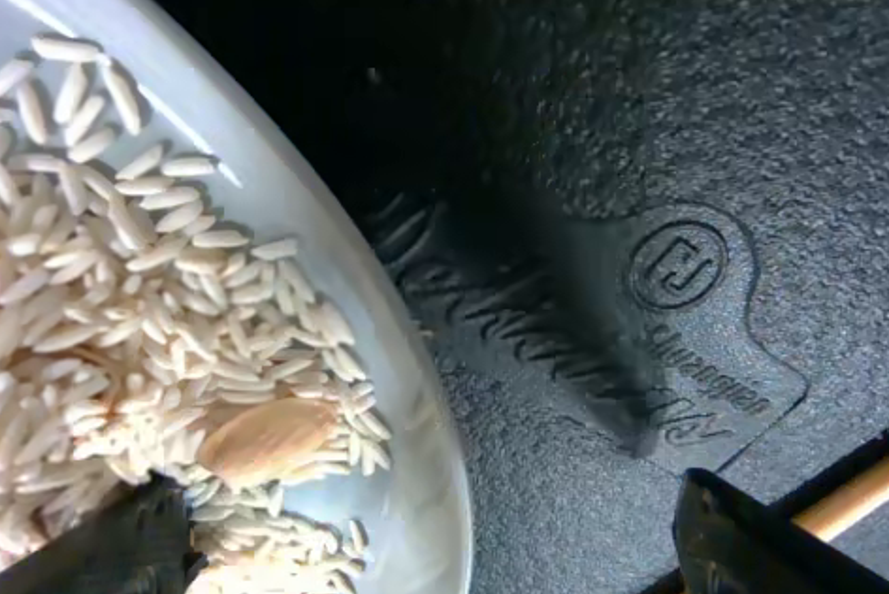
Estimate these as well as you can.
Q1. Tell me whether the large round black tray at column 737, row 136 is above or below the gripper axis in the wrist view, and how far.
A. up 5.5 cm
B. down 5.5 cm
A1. A.

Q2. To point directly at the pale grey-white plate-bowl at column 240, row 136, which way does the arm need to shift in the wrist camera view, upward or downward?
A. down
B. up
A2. B.

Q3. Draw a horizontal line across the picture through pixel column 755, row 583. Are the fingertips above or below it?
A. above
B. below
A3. A.

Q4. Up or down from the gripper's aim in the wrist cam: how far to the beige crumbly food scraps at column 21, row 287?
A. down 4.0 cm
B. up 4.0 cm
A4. B.

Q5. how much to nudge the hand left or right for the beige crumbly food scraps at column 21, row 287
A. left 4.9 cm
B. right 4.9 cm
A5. A.

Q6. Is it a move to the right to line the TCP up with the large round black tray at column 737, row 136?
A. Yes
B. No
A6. A.

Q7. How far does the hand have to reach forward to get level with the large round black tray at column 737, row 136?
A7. 0.8 cm.

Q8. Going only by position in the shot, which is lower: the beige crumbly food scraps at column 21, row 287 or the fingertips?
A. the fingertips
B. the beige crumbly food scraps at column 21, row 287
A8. A.

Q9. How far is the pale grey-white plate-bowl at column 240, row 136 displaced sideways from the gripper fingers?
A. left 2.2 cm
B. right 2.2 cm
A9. A.

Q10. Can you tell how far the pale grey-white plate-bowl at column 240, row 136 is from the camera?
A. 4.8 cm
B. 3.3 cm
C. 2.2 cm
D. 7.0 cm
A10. D.

